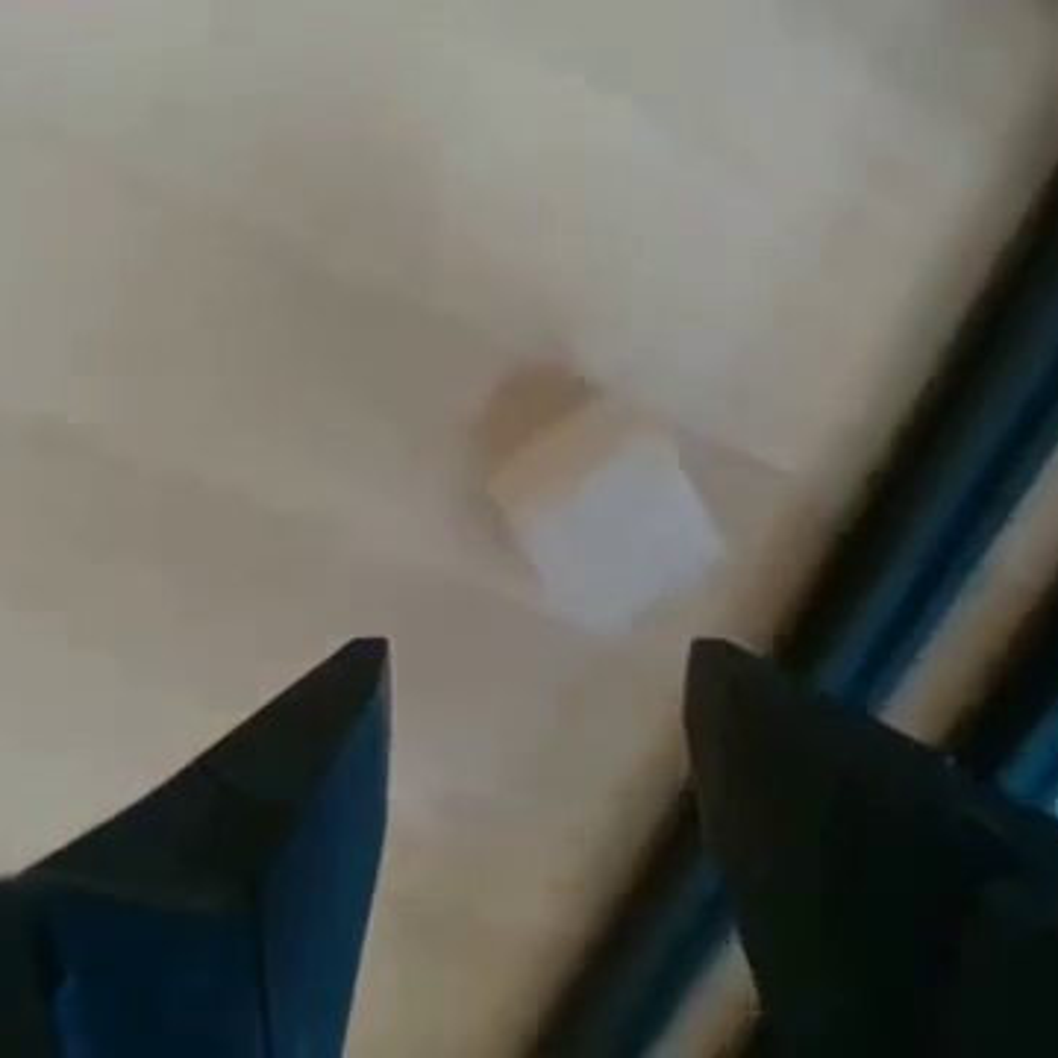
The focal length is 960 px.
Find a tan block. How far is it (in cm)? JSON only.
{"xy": [601, 515], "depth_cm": 16.6}
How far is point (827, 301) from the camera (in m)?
0.177
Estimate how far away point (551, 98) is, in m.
0.162
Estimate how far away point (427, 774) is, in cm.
20.1
